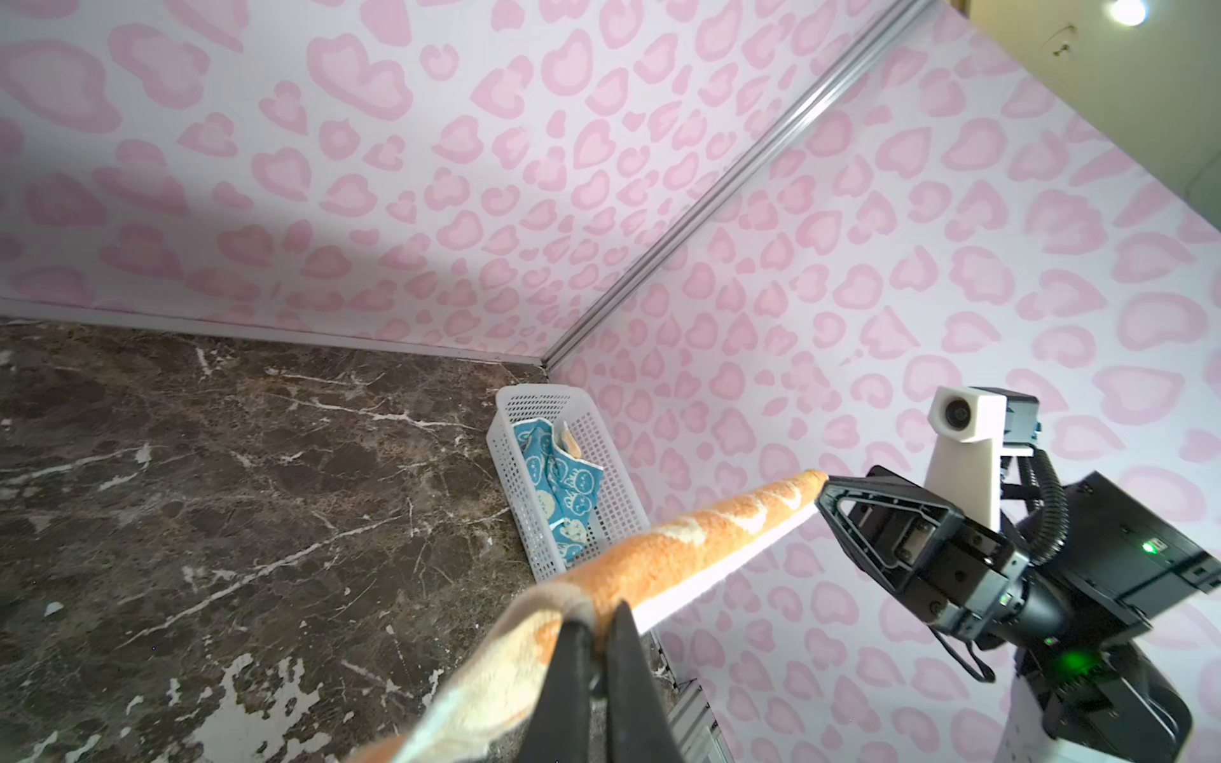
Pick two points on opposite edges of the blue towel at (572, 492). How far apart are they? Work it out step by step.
Actual size ≈ 23.2 cm
Opposite edges: (547, 421), (589, 537)
Apparent size = √((589 - 547)² + (537 - 421)²) = 123 px
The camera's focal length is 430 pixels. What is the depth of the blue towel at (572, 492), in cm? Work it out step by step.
Depth = focal length × actual size / apparent size = 430 × 23.2 / 123 = 81.1 cm
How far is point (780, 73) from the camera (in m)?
0.69
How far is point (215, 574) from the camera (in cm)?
44.6
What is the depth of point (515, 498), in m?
0.72
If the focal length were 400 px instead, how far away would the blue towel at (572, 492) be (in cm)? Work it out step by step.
Depth = focal length × actual size / apparent size = 400 × 23.2 / 123 = 75.4 cm
